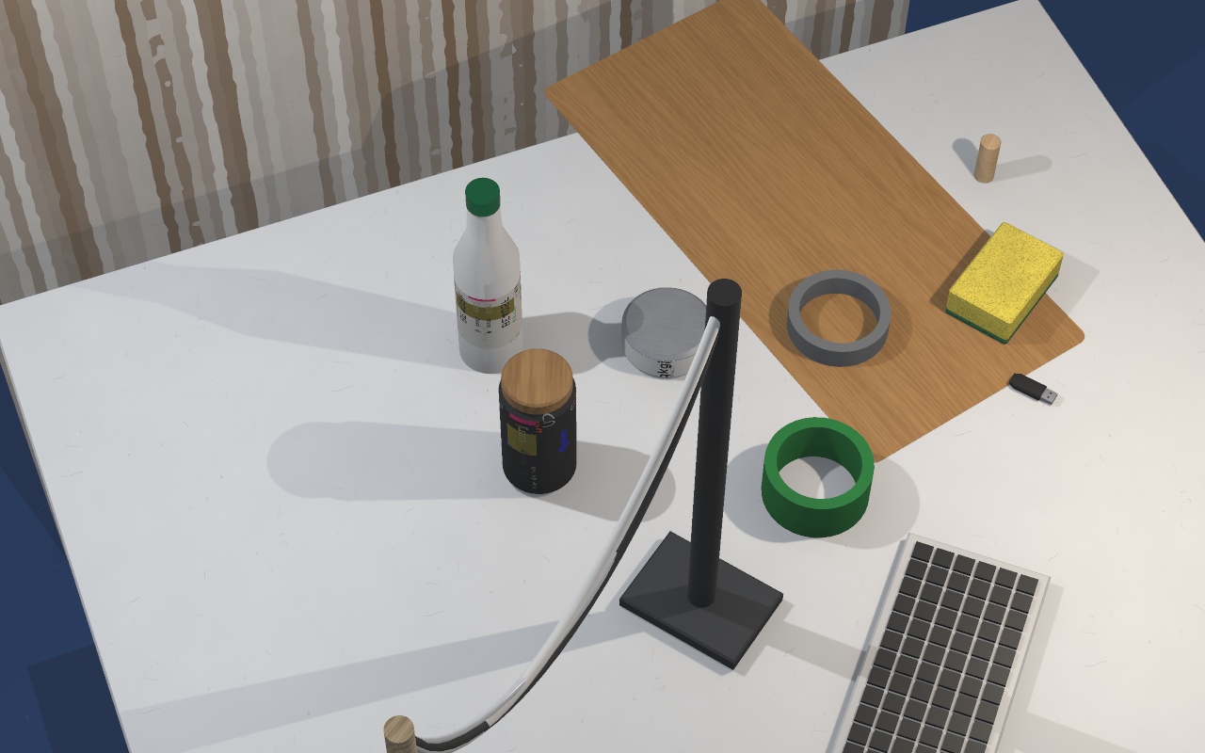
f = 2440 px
distance from camera to the USB stick at <1032, 388>: 7 feet
the sponge at <1004, 282> to point <666, 394> straight line: 1 foot
range to point <672, 370>: 7 feet
the bottle at <487, 283> camera distance: 7 feet
distant one of point <669, 629>, point <1111, 74>: point <1111, 74>
lens-to-point <682, 396> distance: 6 feet
more distant of the sponge at <1004, 282> / point <1200, 229>: point <1200, 229>
